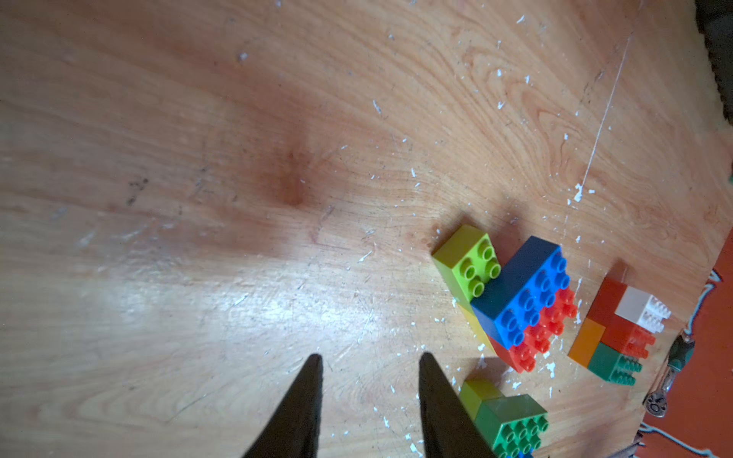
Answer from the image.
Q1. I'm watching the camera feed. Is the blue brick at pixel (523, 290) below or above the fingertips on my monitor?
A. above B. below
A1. A. above

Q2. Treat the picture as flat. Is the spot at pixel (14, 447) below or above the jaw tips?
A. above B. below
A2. B. below

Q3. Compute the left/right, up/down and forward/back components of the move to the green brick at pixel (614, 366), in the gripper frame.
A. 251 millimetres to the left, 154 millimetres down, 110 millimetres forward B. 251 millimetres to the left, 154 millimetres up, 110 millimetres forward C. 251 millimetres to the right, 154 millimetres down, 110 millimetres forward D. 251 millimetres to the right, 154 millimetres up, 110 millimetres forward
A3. C. 251 millimetres to the right, 154 millimetres down, 110 millimetres forward

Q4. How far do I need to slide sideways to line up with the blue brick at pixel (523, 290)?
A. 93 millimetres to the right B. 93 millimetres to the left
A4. A. 93 millimetres to the right

